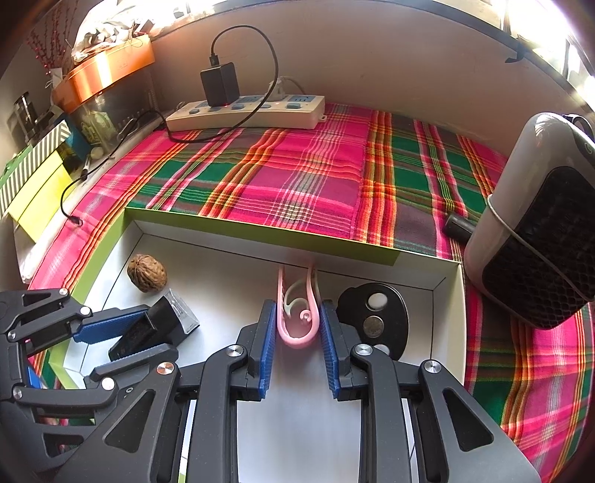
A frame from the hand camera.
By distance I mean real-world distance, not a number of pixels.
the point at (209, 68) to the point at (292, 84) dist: 14.1 cm
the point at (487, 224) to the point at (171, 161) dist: 32.7 cm
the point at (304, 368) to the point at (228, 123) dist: 31.1 cm
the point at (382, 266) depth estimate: 12.1 cm
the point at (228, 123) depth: 27.9 cm
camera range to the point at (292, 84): 31.0 cm
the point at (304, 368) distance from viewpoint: 11.2 cm
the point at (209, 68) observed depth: 23.5 cm
